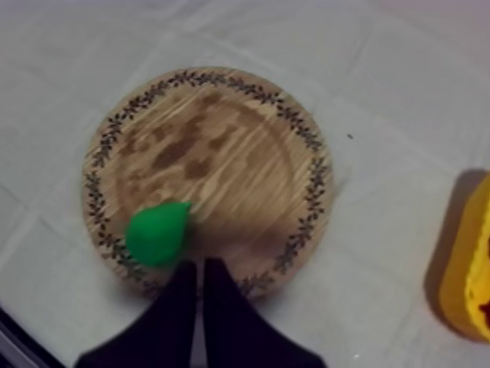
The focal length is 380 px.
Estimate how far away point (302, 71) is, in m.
0.493
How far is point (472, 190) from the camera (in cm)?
43.6
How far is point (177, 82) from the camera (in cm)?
48.6
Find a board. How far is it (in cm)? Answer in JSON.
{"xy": [217, 147], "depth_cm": 46.4}
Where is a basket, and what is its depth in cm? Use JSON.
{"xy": [462, 264], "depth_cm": 34.4}
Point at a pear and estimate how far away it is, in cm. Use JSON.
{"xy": [158, 232], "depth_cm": 38.2}
